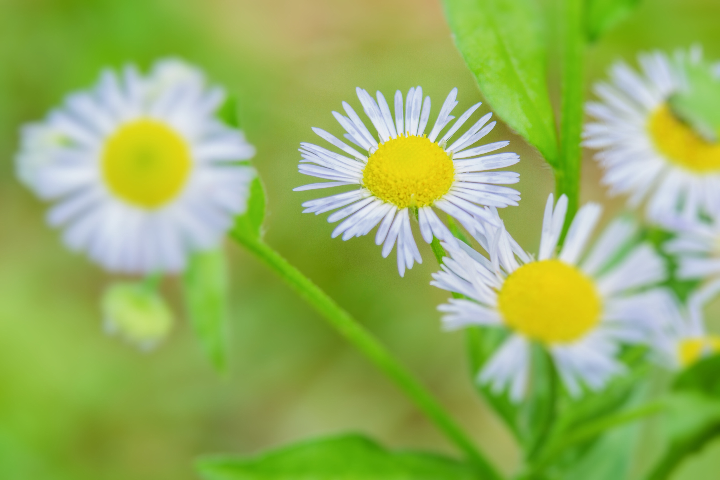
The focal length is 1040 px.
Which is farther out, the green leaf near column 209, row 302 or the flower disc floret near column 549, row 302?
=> The green leaf is further.
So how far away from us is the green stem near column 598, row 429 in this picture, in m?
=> Approximately 0.089 meters.
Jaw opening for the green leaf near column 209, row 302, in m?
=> Somewhere near 0.004 meters.
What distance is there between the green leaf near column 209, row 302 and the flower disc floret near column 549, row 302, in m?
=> 0.040 meters or so.
